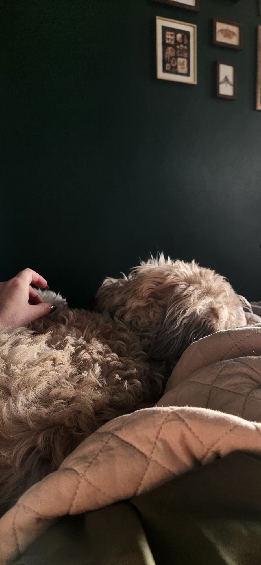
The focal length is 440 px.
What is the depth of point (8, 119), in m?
1.808
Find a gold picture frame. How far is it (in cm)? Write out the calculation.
Location: (176, 50)
Edges: (171, 19), (181, 82)
Apparent span = √((181 − 171)² + (82 − 19)²) = 64 px
Real span ≈ 30.0 cm
Distance = focal length × real span ÷ apparent span = 440 × 30.0 ÷ 64 = 206.2 cm
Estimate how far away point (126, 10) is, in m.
1.968
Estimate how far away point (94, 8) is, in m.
1.902
